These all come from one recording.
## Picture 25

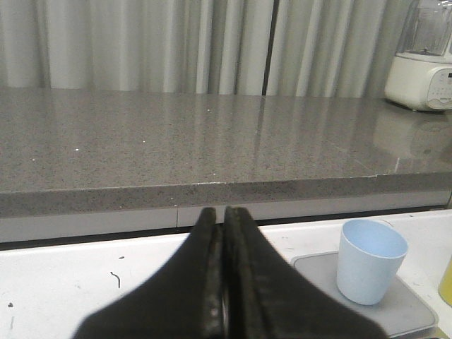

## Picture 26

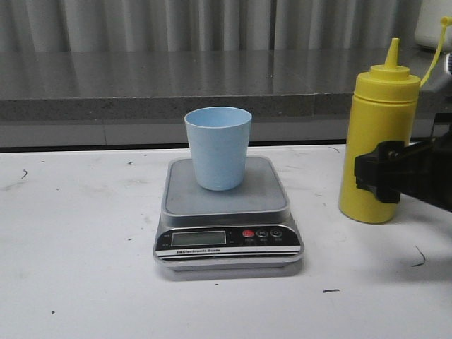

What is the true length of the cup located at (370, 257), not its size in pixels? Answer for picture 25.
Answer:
0.101 m.
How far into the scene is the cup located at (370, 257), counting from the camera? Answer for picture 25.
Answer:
0.386 m.
